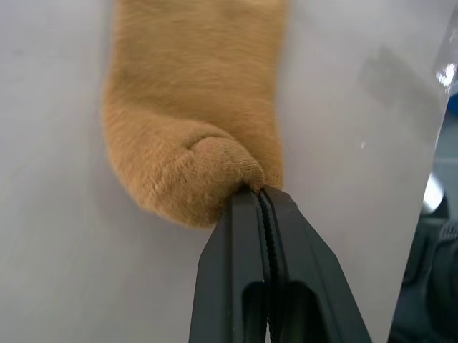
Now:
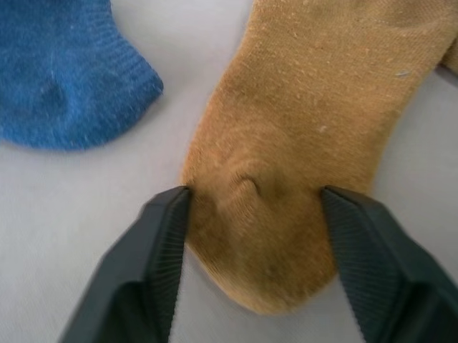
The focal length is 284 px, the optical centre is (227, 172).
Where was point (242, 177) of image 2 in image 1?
moved
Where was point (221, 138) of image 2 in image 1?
moved
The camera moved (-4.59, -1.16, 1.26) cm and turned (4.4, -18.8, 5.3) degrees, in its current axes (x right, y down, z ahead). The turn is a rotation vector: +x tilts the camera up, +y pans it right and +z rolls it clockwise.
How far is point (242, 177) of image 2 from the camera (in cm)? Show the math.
Same point in image 1: it moved, so can't triangulate
Depth ≈ 9.2 cm
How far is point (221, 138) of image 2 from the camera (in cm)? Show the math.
Same point in image 1: it moved, so can't triangulate
Depth ≈ 10.7 cm
